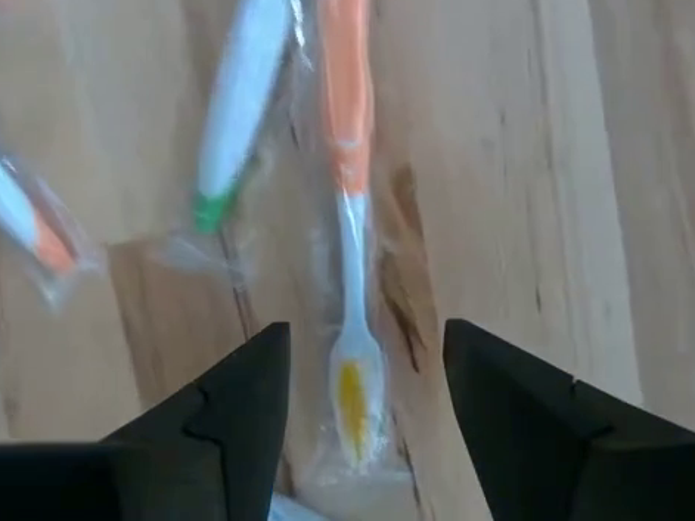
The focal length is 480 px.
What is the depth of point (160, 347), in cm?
13.5
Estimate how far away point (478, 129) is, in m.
0.112
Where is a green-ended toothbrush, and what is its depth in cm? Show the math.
Position in the image: (235, 109)
Edges: (209, 100), (265, 116)
Apparent span = √((265 - 209)² + (116 - 100)²) = 58 px
Real span ≈ 1.5 cm
Depth = focal length × real span / apparent span = 480 × 1.5 / 58 = 12.4 cm
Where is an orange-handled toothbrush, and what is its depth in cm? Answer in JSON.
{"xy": [346, 123], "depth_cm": 11.8}
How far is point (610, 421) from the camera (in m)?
0.061
